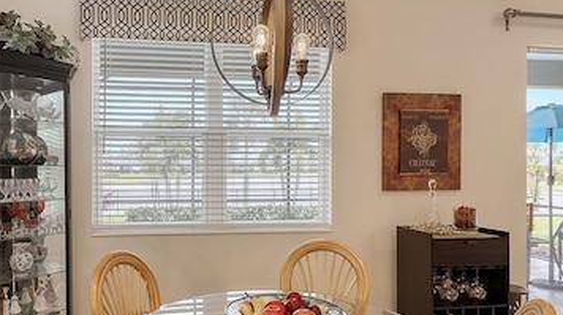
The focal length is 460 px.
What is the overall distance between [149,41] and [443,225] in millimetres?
2476

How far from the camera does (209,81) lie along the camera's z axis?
321cm

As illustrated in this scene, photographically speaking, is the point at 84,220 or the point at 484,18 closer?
the point at 84,220

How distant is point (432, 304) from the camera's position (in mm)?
3137

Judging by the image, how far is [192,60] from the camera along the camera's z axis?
317cm

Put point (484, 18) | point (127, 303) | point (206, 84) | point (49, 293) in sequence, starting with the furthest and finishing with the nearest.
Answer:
point (484, 18) → point (206, 84) → point (49, 293) → point (127, 303)

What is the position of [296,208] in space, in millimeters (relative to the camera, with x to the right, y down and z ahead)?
(93, 375, 3407)

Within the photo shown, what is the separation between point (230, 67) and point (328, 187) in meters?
1.13

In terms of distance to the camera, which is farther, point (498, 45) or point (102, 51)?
point (498, 45)

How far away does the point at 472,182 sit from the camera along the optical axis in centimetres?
375

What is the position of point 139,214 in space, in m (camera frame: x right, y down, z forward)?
(-1.00, 0.40, 3.09)

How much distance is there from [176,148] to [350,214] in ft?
4.48

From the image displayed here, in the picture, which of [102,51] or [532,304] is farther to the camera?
[102,51]

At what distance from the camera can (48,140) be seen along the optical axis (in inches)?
106

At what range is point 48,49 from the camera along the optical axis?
2.59m

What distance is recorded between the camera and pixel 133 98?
3058 mm

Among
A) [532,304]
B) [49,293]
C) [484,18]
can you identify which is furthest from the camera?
[484,18]

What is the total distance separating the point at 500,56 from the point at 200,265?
9.20 feet

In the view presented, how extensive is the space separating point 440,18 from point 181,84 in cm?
204

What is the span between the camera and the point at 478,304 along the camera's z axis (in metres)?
3.27

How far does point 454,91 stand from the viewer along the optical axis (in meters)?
3.71

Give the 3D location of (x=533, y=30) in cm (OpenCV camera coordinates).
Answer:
(194, -99, 390)

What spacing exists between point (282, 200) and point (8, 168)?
1.83 metres
